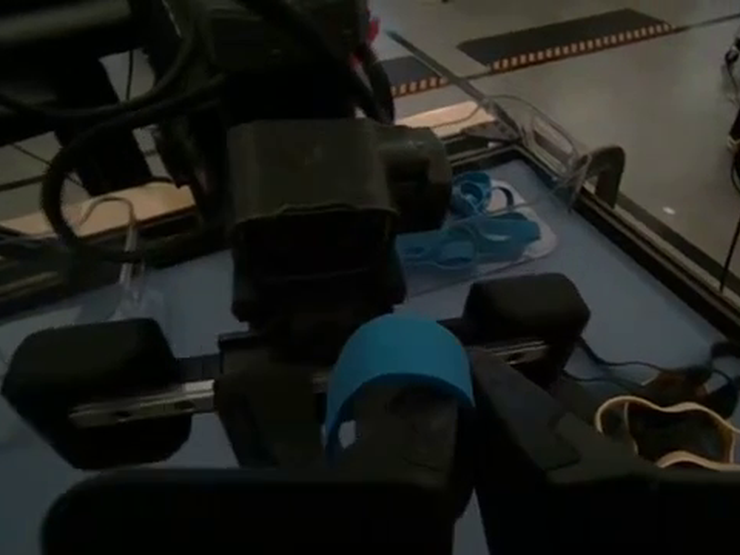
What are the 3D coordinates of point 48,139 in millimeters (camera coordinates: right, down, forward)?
(-487, -210, 807)

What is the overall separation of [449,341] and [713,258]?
1.955 metres

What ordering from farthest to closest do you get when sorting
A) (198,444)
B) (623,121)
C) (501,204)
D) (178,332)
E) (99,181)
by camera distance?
(623,121) → (99,181) → (501,204) → (178,332) → (198,444)

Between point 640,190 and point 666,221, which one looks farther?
point 640,190

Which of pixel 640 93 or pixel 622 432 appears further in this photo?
pixel 640 93

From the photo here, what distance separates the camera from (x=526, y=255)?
0.506 m

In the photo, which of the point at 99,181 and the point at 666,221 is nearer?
the point at 99,181

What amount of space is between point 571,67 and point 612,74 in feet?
0.827

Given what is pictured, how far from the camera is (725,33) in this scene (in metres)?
3.106

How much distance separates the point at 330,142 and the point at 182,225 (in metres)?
0.475

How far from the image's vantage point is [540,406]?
7.3cm

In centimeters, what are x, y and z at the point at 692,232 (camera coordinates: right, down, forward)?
(120.1, -17.0, 175.9)

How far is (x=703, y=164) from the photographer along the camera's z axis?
2062 millimetres

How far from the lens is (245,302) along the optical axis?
17.5 centimetres

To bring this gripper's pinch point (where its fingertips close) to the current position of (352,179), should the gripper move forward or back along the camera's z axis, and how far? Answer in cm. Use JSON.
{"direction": "forward", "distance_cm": 4.3}

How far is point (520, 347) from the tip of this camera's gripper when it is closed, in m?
0.080

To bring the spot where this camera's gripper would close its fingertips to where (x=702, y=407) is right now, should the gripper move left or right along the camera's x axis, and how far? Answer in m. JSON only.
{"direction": "right", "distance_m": 0.208}

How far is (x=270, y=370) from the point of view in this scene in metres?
0.159

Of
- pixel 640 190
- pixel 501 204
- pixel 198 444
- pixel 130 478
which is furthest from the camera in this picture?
pixel 640 190

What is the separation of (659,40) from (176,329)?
3698 mm

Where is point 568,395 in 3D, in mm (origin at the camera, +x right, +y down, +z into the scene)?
(152, 90, 370)

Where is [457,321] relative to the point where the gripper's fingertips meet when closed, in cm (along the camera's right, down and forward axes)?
(1.3, -0.2, 8.3)

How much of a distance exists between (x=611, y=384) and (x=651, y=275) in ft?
0.510

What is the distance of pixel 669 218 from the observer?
183.2cm

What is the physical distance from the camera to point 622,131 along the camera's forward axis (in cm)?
232.6

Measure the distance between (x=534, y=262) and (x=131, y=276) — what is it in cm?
40.9

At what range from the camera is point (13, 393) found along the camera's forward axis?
0.152m
